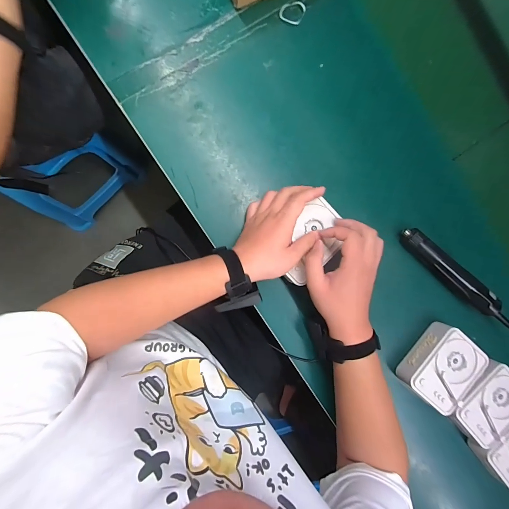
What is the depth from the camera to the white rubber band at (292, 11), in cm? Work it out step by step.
Opposite edges: (299, 0), (287, 24)
Real span parallel to the image plane: about 4.5 cm
Apparent span = sqrt((299 - 287)^2 + (24 - 0)^2) = 27 px
Focal length: about 280 px
Distance from the camera = focal length * real span / apparent span = 280 * 4.5 / 27 = 46.7 cm
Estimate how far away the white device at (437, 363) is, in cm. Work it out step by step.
Opposite edges: (466, 336), (419, 396)
Real span parallel to the image plane: about 13.2 cm
Apparent span = sqrt((466 - 419)^2 + (396 - 336)^2) = 76 px
Distance from the camera = focal length * real span / apparent span = 280 * 13.2 / 76 = 48.6 cm
